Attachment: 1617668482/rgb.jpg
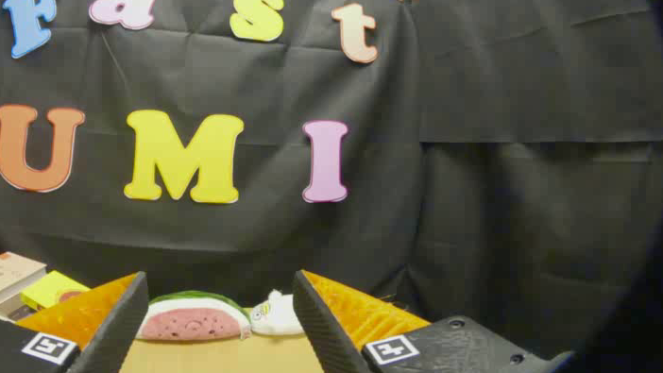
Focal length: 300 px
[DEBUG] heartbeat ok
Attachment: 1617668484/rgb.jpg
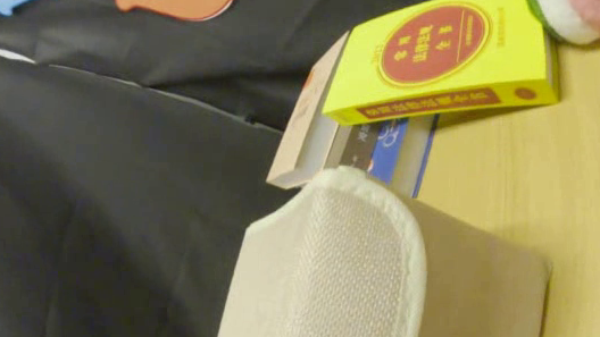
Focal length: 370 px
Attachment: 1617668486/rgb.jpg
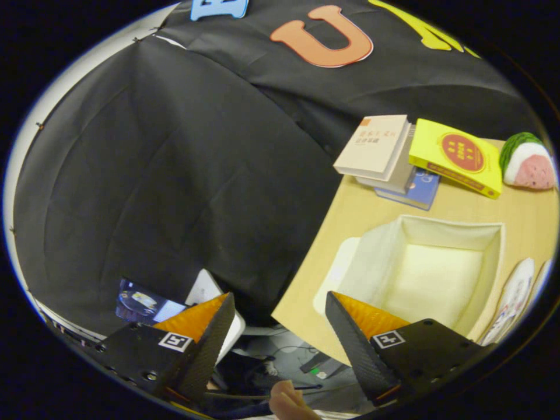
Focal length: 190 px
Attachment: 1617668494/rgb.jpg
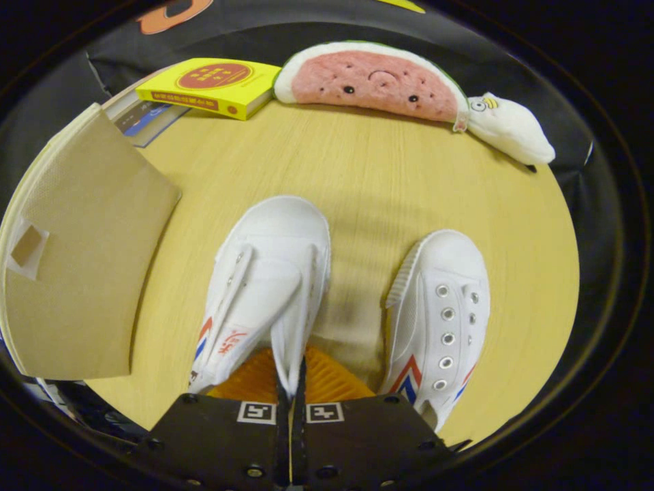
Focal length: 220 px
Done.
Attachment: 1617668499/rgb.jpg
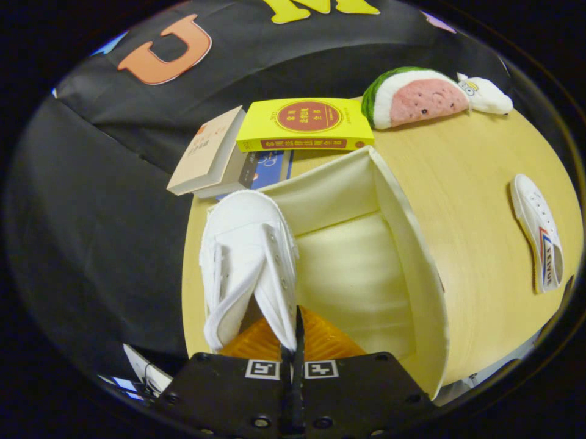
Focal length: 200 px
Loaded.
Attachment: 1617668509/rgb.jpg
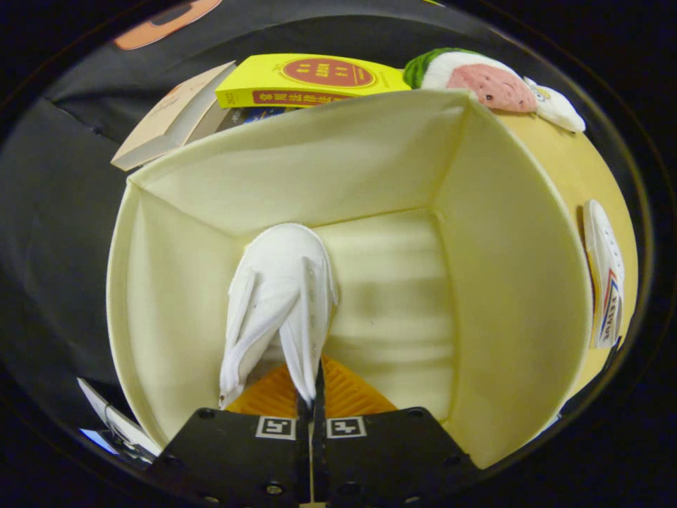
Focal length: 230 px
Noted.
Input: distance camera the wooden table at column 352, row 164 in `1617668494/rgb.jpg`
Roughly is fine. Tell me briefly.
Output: 231mm.
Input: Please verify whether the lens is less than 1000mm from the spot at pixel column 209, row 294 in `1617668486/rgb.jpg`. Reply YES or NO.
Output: YES
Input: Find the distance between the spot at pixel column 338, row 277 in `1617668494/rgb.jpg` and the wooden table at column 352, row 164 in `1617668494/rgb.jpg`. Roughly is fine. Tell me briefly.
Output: My estimate is 146mm.
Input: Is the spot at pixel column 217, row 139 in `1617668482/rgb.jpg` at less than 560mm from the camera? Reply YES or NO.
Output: NO
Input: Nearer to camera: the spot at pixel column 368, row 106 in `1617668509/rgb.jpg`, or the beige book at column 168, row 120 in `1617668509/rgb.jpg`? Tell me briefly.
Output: The spot at pixel column 368, row 106 in `1617668509/rgb.jpg` is in front.
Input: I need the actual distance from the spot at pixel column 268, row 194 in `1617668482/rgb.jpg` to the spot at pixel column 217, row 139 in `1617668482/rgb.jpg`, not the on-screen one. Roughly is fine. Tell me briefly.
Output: approx 249mm
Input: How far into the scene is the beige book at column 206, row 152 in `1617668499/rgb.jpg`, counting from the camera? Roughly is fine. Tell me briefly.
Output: About 386mm.
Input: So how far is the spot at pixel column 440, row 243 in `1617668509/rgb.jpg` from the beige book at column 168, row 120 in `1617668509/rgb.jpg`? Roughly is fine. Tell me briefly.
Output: roughly 374mm
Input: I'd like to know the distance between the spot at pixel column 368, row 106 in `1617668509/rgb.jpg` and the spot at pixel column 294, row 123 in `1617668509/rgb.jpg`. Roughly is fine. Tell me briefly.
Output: That's roughly 32mm.
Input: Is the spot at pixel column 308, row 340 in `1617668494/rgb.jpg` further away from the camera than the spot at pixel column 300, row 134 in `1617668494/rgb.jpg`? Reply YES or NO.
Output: NO
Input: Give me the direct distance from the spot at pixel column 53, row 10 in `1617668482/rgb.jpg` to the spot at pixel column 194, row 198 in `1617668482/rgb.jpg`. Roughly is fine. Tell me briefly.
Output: Somewhere around 912mm.
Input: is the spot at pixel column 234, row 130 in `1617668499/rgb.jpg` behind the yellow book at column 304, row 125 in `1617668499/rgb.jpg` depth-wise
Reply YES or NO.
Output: YES
